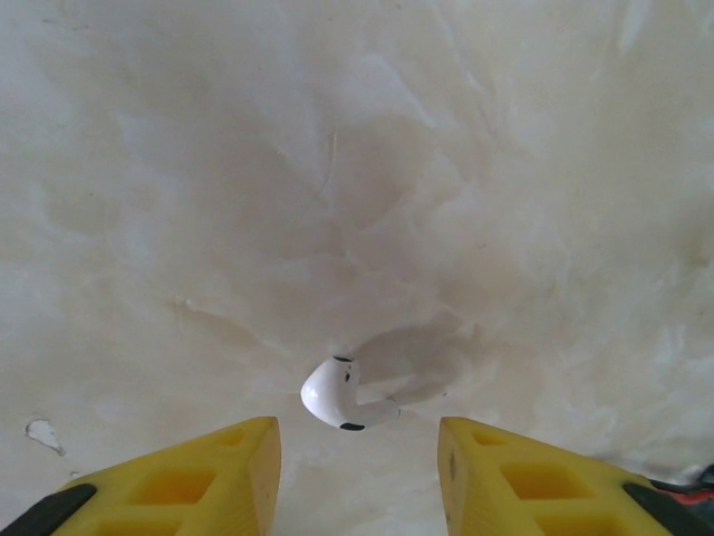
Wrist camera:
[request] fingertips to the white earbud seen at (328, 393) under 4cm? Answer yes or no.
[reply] Yes
